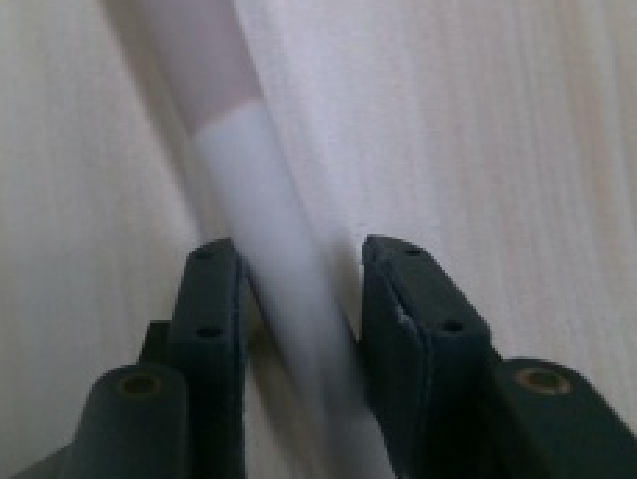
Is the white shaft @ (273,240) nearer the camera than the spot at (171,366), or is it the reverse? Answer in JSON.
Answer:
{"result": "spot at (171,366)"}
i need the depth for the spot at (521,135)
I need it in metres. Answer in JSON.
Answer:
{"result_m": 0.129}
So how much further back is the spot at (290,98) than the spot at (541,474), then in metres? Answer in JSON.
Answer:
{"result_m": 0.060}
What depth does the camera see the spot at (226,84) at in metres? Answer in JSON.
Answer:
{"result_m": 0.111}
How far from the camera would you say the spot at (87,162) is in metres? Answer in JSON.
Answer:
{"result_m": 0.109}
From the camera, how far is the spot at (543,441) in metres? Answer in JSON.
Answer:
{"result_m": 0.061}
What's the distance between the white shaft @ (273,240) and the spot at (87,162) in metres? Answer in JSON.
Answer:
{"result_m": 0.042}
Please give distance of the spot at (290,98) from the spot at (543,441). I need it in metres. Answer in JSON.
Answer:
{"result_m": 0.079}
